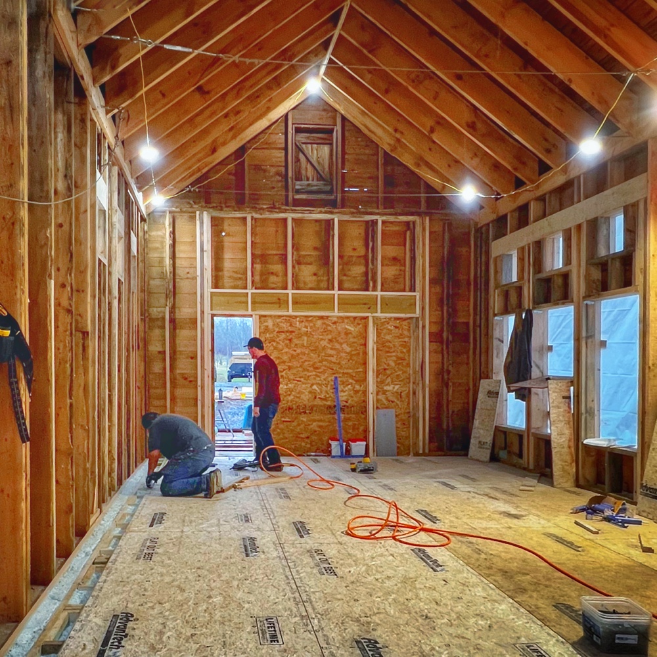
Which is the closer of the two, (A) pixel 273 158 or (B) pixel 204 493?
(B) pixel 204 493

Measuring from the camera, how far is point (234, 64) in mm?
7039

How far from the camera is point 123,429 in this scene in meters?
7.38

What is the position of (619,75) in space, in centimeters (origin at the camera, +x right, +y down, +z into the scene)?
(285, -248, 643)

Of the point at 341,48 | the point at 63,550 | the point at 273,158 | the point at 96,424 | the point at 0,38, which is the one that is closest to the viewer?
the point at 0,38

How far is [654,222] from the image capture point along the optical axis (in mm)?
6074

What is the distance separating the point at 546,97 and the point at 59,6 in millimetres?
5081

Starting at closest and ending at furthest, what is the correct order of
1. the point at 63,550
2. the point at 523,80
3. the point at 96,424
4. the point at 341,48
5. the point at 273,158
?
1. the point at 63,550
2. the point at 96,424
3. the point at 523,80
4. the point at 341,48
5. the point at 273,158

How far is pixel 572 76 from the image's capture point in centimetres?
645

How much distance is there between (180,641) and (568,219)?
20.5ft

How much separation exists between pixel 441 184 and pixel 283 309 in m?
3.09

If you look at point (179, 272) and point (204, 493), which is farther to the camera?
point (179, 272)

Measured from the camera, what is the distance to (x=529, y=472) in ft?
27.4

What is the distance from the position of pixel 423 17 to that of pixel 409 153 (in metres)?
3.14

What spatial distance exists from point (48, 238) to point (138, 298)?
17.1ft

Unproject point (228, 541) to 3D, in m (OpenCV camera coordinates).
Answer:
(-0.73, 1.56, 4.83)

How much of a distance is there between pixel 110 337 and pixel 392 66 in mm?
4627

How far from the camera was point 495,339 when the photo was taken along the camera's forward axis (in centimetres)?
964

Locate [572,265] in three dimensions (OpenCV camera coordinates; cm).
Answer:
(277, -72, 745)

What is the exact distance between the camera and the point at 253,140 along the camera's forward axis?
10078mm

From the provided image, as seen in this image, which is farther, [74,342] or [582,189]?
[582,189]

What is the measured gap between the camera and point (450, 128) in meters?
8.78

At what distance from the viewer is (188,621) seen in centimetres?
328
